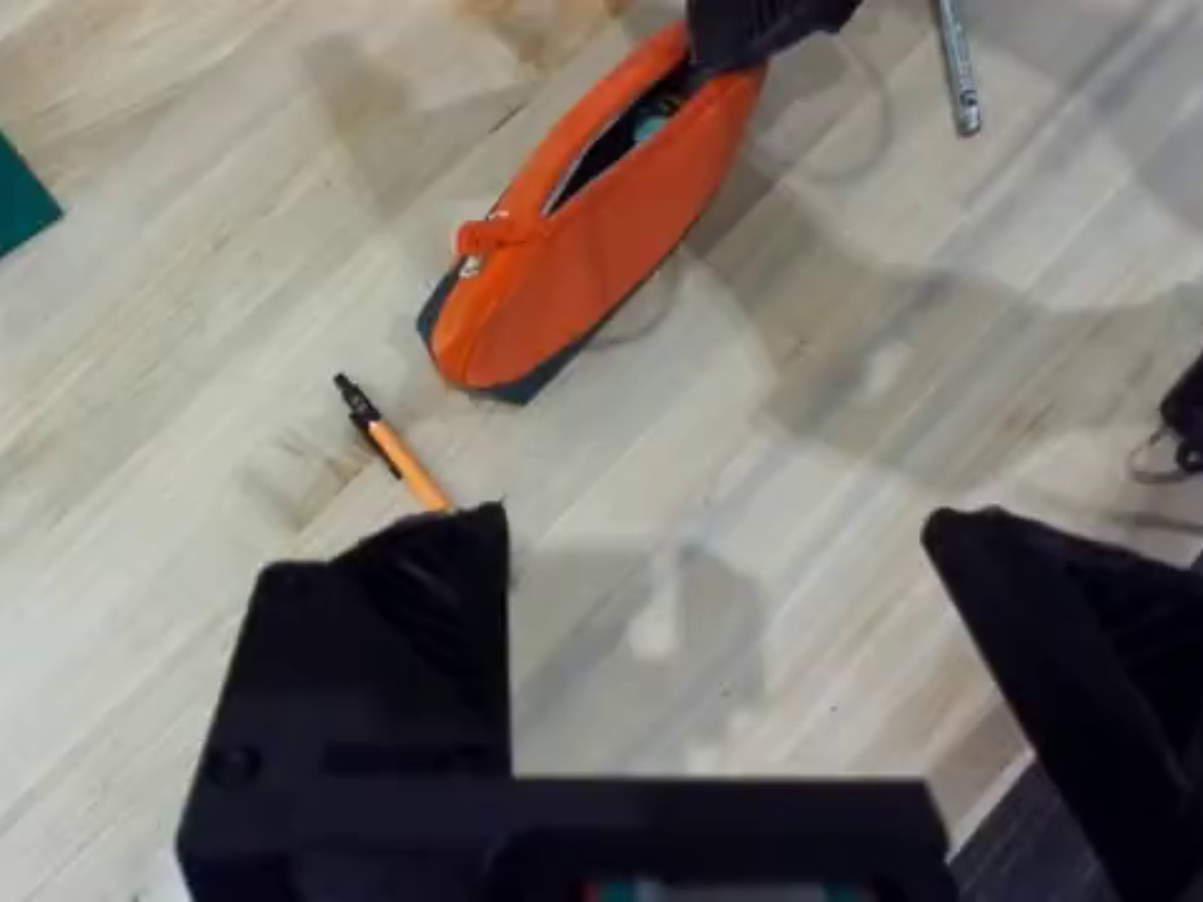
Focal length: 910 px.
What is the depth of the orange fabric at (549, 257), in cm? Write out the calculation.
True size: about 19.1 cm
Edges: (444, 374), (710, 81)
Apparent size = sqrt((710 - 444)^2 + (374 - 81)^2) = 396 px
Distance = focal length * true size / apparent size = 910 * 19.1 / 396 = 43.9 cm
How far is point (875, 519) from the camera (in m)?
0.497
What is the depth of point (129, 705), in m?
0.456
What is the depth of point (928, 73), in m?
0.546
